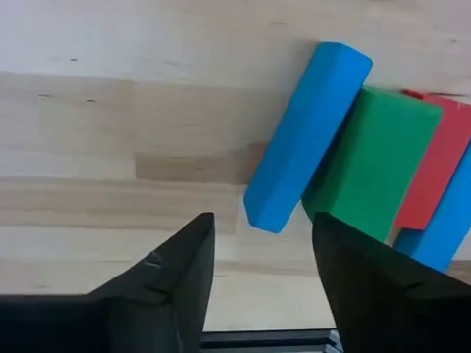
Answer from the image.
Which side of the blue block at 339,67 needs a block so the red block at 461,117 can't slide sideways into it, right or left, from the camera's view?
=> Right
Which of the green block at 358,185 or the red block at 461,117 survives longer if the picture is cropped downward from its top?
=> The green block
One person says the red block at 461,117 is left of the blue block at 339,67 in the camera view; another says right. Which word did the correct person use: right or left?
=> Right
